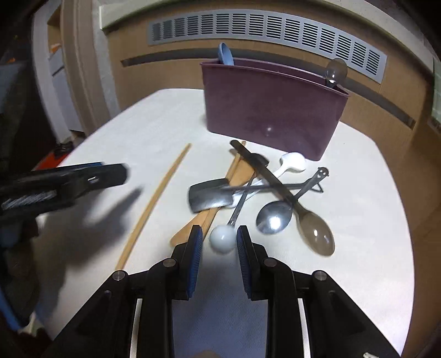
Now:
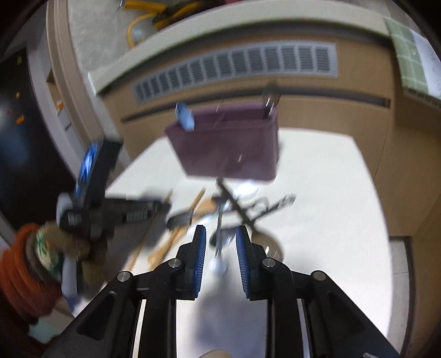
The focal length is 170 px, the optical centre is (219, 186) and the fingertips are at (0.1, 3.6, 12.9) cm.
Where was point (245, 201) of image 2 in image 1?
[292, 176]
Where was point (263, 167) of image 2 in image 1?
[315, 143]
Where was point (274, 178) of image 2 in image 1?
[320, 158]
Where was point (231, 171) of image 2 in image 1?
[270, 139]
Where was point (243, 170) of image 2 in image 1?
[286, 142]
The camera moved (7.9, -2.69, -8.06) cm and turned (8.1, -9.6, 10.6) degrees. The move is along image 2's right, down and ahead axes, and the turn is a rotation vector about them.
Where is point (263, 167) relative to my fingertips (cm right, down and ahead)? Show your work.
Match in image 1: (315, 143)
Lens distortion: too large to triangulate
Estimated depth ≈ 25.1 cm
Right of the camera ≈ 6.7 cm
Down from the camera ≈ -3.0 cm
From the fingertips = (right, down, depth) - fingertips = (6.7, -3.0, 25.1) - (0.1, 3.6, 12.9) = (6.6, -6.6, 12.2) cm
If I closed now, would that point be between the fingertips? no
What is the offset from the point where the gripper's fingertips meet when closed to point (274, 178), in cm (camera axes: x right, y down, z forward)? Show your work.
Match in image 1: (320, 158)
Lens distortion: too large to triangulate
Estimated depth ≈ 26.9 cm
Right of the camera ≈ 9.0 cm
Down from the camera ≈ -1.5 cm
From the fingertips = (right, down, depth) - fingertips = (9.0, -1.5, 26.9) - (0.1, 3.6, 12.9) = (8.9, -5.1, 14.0) cm
If I closed now, would that point be between the fingertips? no
